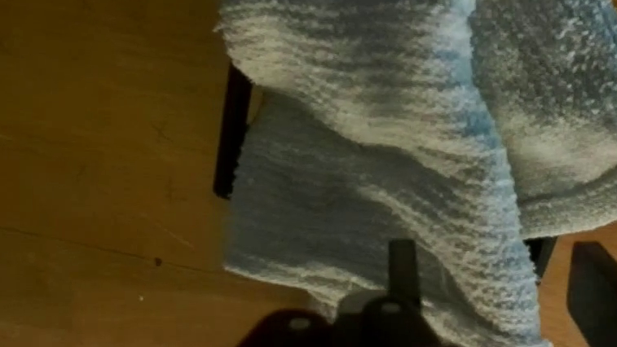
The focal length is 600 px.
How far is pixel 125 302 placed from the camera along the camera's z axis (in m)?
0.447

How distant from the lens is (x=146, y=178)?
1.342ft

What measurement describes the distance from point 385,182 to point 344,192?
0.061 ft

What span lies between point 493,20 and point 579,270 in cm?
8.3

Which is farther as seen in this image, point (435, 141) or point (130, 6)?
point (130, 6)

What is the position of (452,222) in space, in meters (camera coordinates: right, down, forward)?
(0.045, 0.015, 0.181)

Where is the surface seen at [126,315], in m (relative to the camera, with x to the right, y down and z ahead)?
(-0.130, 0.103, 0.451)

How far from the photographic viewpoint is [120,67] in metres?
0.388

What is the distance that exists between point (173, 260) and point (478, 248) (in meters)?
0.287

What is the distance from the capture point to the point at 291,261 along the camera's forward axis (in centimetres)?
21.7

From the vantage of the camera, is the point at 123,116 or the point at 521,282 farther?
the point at 123,116

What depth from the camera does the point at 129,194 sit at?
0.417 meters

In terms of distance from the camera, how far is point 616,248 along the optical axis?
34.0 cm

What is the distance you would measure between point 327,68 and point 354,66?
12 mm

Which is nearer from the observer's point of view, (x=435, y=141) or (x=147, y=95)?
(x=435, y=141)

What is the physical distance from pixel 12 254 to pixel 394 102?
37.5 centimetres

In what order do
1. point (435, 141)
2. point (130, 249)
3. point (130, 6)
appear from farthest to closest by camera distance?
point (130, 249)
point (130, 6)
point (435, 141)

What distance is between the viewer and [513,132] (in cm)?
19.4

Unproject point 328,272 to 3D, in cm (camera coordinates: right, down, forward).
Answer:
(0.7, 3.5, 20.9)

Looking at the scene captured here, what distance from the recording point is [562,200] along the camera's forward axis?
0.199 metres

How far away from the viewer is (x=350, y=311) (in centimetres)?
13.3

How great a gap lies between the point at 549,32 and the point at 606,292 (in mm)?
88

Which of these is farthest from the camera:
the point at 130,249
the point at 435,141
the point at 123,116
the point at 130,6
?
the point at 130,249
